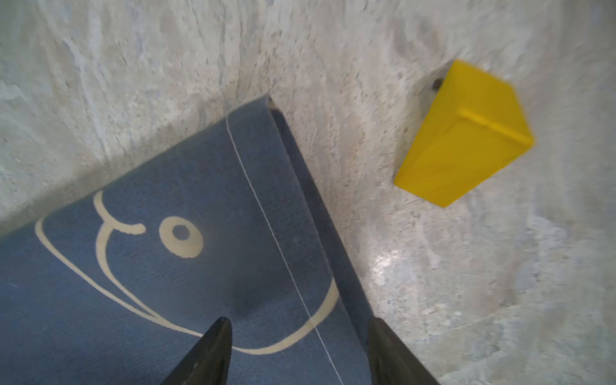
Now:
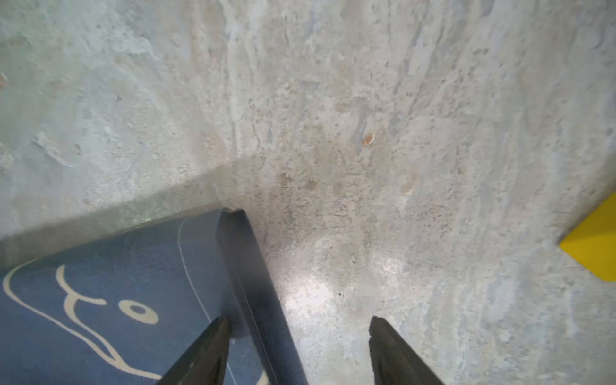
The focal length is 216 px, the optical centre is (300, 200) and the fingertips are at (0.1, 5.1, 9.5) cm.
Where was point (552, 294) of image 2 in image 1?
[405, 229]
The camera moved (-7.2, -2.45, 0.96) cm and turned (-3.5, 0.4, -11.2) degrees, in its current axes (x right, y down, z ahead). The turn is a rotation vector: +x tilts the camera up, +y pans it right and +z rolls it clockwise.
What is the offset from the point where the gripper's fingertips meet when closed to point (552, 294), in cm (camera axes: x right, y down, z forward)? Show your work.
In image 1: (405, 229)
Lens distortion: small
With the camera's turn undone = (405, 229) rotated by (3.5, -0.4, 11.2) degrees = (396, 235)
Disparity in x = 396 - 552 = -156 px
Pixels from centre = 396 - 300 = 96 px
Depth = (focal length * move right - pixels from centre * move ahead) / disparity = (216 * (-7.2) - 96 * 0.96) / (-156) = (-1555.2 - 92.16) / (-156) = -1647.36 / (-156) = 10.6 cm
Right of the camera: about 12.4 cm
Down from the camera: about 4.3 cm
From the fingertips = (right, down, depth) - fingertips = (12.4, 4.3, 10.6) - (0.1, 5.1, 9.5) = (12.3, -0.8, 1.1) cm
Between the fingers? no
